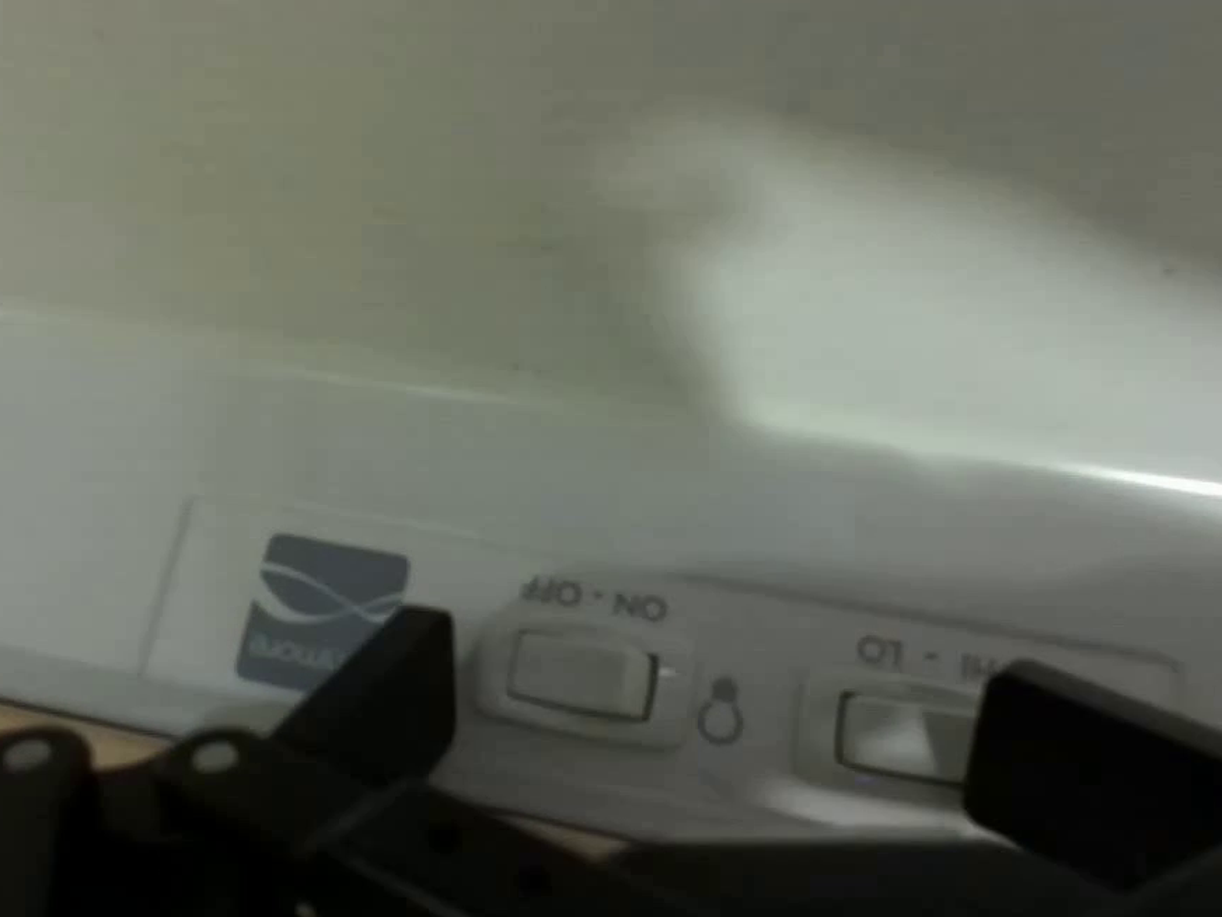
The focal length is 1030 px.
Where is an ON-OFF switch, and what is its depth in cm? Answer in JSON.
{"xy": [586, 675], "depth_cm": 14.6}
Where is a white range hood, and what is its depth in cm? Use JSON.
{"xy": [785, 303], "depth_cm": 13.5}
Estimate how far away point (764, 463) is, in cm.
15.2
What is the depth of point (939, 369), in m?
0.138
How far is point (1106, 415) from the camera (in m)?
0.137
